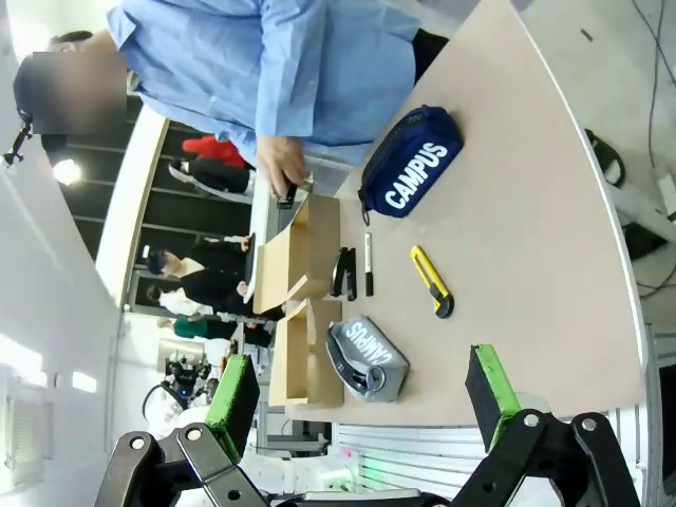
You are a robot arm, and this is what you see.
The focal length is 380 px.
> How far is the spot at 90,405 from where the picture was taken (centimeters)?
391.1cm.
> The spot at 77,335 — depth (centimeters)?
353.1cm.
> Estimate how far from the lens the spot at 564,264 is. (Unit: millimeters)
354mm.
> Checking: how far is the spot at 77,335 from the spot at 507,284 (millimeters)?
4438mm.
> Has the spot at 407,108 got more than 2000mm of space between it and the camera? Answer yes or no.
No.
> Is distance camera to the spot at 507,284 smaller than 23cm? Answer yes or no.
No.
